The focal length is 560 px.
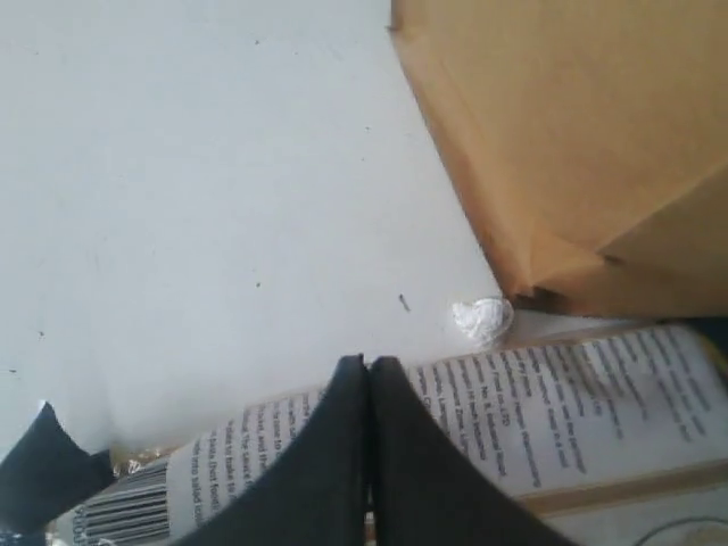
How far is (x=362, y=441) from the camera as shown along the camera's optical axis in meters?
0.084

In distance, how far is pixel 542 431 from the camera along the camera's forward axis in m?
0.164

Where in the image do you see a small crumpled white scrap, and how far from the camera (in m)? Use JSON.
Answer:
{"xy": [484, 322], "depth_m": 0.193}

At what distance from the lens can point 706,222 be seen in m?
0.108

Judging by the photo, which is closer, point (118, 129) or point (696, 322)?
point (696, 322)

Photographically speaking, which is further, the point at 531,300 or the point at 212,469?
the point at 531,300

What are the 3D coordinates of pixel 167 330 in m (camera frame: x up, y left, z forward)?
(-0.030, 0.071, 0.206)

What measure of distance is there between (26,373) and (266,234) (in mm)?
97

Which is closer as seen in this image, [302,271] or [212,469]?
[212,469]

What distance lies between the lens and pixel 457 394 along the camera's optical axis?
0.561 feet

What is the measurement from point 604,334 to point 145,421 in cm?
15.7

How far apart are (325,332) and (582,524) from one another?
9.9 cm

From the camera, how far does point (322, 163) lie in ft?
0.770

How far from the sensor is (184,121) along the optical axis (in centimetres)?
24.5

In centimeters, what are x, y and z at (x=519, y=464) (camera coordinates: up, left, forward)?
(-6.1, -4.4, 16.0)

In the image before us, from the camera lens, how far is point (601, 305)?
0.606 feet

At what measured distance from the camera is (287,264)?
0.707 ft

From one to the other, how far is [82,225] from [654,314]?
0.694 feet
